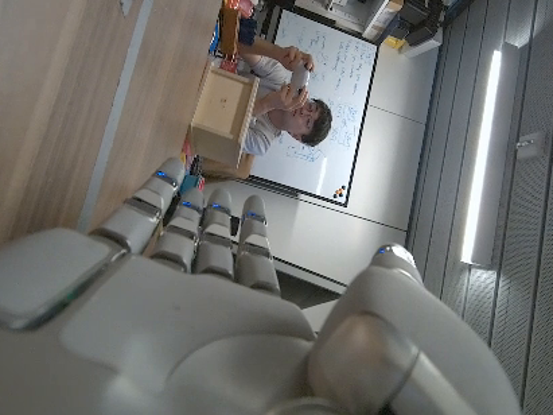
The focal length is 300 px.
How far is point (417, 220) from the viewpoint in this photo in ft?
7.664

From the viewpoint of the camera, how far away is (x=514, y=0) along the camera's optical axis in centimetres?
193.2

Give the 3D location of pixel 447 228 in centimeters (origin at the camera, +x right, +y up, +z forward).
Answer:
(115.8, -12.9, 202.1)

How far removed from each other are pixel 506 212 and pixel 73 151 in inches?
78.49

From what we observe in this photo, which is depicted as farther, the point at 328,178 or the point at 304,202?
the point at 304,202

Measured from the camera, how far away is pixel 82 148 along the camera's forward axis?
208 mm

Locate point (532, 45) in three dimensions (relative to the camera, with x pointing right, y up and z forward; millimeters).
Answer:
(1485, 872, 1721)

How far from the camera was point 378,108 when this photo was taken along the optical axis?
2446 millimetres

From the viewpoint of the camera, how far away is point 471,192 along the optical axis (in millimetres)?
1727

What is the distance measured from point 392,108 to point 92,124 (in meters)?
2.603

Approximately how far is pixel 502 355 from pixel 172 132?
1.806 m

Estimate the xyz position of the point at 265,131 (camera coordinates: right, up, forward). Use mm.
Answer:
(-50, 325, 1370)

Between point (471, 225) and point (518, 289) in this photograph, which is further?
point (471, 225)

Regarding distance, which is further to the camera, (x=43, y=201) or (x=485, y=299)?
(x=485, y=299)

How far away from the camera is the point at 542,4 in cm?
172.2

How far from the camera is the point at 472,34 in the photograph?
224.8 centimetres

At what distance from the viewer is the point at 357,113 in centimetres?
214.6

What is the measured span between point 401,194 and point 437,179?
0.291 m

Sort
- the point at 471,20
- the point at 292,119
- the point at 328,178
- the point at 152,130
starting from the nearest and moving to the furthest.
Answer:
the point at 152,130 → the point at 292,119 → the point at 328,178 → the point at 471,20

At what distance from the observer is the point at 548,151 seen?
1483 millimetres

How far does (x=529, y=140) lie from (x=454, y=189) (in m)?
0.526

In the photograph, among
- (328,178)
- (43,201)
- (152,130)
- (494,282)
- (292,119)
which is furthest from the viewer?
(328,178)

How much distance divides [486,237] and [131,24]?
6.355 feet
